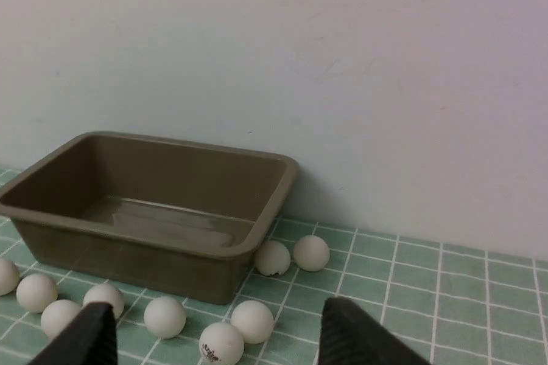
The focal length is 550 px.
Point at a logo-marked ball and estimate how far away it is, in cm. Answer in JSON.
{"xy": [221, 345], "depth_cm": 48.2}
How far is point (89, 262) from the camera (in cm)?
59.6
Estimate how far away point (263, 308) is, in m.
0.521
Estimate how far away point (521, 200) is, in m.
0.605
